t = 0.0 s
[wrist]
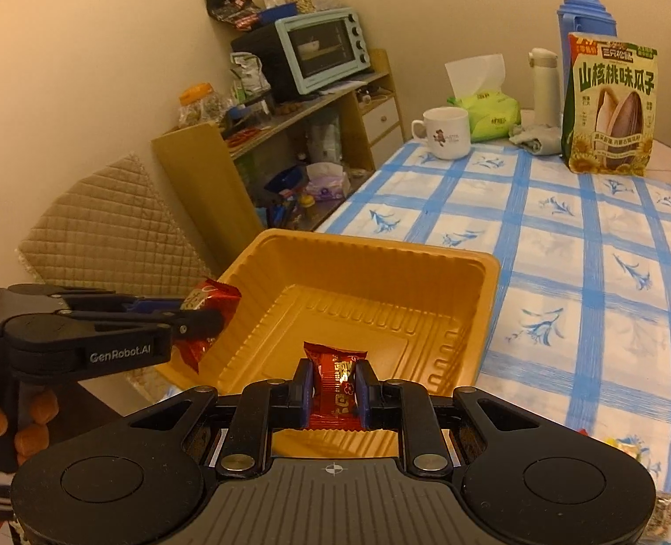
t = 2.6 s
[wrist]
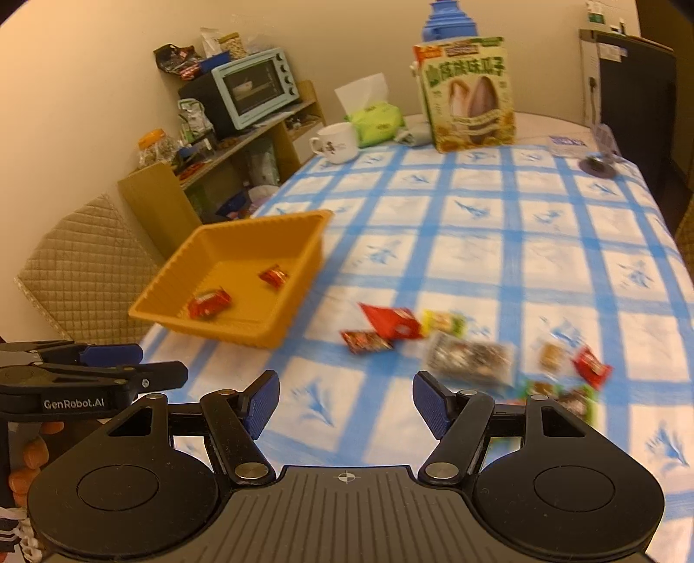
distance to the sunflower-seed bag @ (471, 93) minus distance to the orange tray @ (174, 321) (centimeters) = 17
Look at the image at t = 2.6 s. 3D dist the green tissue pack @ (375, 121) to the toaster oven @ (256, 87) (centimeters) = 80
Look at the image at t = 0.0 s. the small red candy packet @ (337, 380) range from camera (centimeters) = 13
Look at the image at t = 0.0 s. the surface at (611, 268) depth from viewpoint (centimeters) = 28
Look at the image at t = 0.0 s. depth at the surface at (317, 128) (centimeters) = 120
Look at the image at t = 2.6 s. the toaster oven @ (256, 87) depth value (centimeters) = 115
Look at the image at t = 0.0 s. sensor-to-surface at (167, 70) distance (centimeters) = 85
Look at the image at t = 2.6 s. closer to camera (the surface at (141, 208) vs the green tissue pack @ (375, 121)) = green tissue pack @ (375, 121)
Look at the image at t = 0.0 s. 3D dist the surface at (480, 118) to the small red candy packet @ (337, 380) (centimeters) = 62
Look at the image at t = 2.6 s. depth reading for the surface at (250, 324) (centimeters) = 41
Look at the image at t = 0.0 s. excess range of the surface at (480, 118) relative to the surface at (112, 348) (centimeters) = 43
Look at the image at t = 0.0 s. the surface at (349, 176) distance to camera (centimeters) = 122
